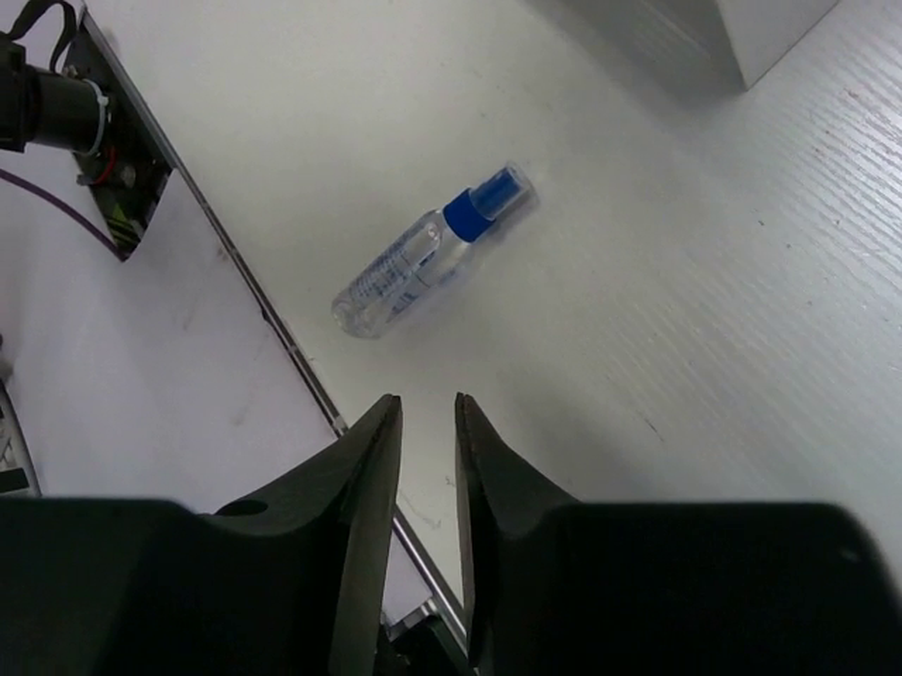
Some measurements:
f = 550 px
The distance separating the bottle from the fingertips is 14.9 centimeters.
